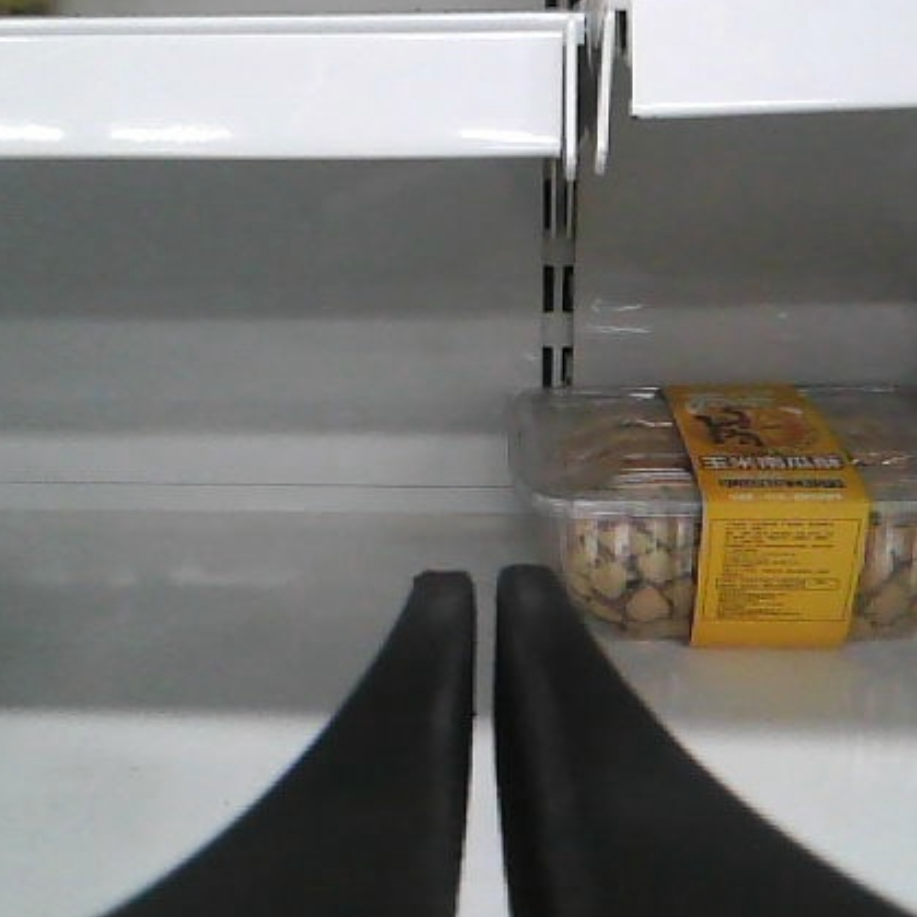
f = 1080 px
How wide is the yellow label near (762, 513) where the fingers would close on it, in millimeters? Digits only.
72
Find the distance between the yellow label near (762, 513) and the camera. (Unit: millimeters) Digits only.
482
